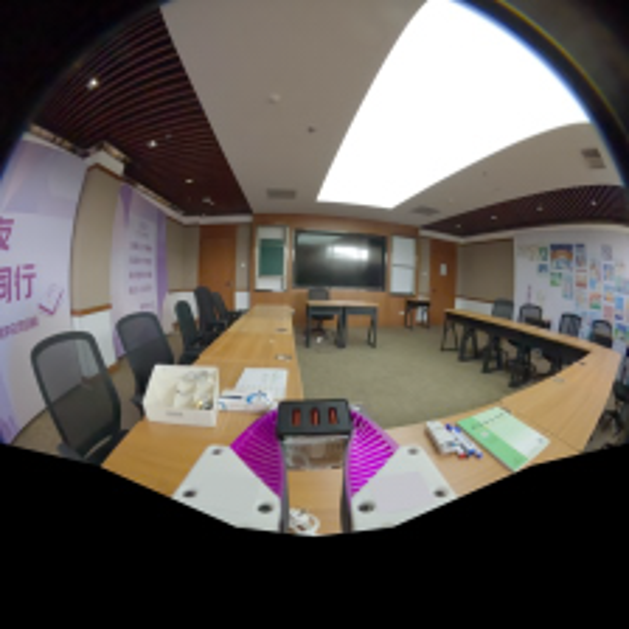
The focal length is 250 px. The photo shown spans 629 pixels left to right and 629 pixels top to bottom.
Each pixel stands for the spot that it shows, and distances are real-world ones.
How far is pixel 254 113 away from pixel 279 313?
6.874 ft

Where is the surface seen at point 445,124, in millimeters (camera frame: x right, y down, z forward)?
(1140, -1652, 1402)

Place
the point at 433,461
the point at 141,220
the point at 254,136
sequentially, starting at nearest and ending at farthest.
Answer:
1. the point at 433,461
2. the point at 254,136
3. the point at 141,220

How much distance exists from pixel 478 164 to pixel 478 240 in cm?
431.3

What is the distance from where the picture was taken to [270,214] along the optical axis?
531.4 cm

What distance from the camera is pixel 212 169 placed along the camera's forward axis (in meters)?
2.780

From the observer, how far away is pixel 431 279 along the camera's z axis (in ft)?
20.464

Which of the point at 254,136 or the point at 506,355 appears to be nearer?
the point at 254,136

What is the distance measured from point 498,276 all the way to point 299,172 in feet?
17.250

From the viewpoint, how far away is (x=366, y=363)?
129.73 inches

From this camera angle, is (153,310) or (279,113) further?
(153,310)

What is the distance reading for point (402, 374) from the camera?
2898 mm

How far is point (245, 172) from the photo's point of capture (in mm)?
2968

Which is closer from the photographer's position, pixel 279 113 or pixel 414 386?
pixel 279 113

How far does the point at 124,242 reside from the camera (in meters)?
2.542

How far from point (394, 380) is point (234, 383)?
2.286 metres

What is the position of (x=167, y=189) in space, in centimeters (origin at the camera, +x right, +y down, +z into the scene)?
(-246.1, -206.5, 314.1)

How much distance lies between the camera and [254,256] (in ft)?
17.832

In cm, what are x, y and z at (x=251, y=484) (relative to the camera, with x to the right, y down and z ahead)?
(-2.3, 6.2, 7.0)

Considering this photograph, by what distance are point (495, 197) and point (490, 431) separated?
13.299 ft

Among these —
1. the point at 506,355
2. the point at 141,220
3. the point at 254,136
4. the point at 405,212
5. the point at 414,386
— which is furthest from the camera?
the point at 405,212

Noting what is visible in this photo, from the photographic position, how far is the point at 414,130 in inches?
65.09

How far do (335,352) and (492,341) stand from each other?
2500 mm
